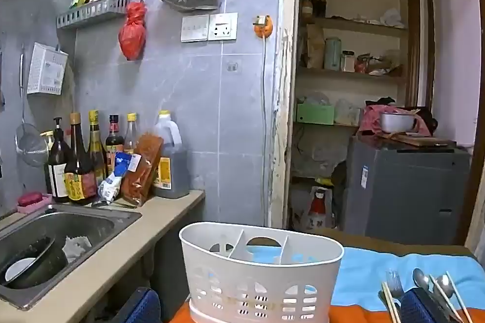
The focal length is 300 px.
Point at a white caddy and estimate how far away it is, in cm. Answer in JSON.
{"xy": [261, 283], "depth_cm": 31.2}
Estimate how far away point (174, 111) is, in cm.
84.7
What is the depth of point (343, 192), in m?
1.710
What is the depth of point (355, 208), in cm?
143.5
